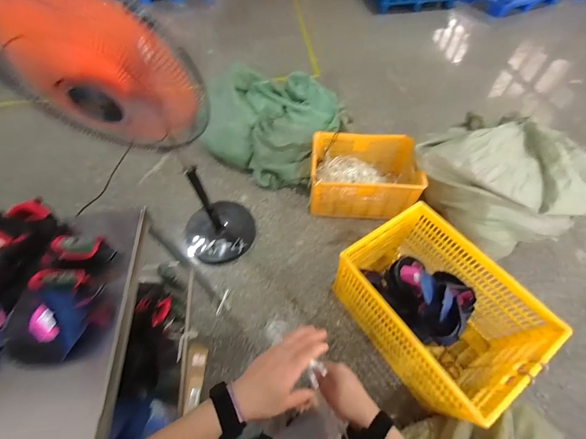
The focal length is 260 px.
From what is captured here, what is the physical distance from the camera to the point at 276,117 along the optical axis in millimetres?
1722

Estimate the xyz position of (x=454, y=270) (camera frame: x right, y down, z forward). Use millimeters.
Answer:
(737, 234, 1196)

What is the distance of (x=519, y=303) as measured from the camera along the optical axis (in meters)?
0.99

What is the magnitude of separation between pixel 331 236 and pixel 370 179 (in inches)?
17.96

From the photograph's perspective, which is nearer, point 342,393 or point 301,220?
point 342,393

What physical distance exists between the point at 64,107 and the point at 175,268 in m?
0.63

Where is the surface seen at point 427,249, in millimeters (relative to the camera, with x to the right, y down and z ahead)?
(655, 146, 1277)

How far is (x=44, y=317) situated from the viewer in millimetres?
535

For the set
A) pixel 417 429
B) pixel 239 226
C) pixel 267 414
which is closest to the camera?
pixel 267 414

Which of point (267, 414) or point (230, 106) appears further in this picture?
point (230, 106)

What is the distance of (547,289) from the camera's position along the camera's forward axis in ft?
4.61

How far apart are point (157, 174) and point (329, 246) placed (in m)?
1.30

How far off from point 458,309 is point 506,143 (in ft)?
2.70

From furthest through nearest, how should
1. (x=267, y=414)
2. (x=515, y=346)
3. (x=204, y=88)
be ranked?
(x=515, y=346) > (x=204, y=88) > (x=267, y=414)

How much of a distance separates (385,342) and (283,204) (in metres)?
0.97

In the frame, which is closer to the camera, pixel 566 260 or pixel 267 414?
pixel 267 414

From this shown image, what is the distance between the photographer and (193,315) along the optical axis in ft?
4.34

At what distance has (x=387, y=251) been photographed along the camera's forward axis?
147.7cm

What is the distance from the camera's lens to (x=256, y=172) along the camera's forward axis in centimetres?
173.3

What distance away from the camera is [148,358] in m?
0.79

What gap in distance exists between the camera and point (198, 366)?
1.16m

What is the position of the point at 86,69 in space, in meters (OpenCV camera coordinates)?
(-0.495, -0.359, 0.629)

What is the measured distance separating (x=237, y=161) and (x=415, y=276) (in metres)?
1.29
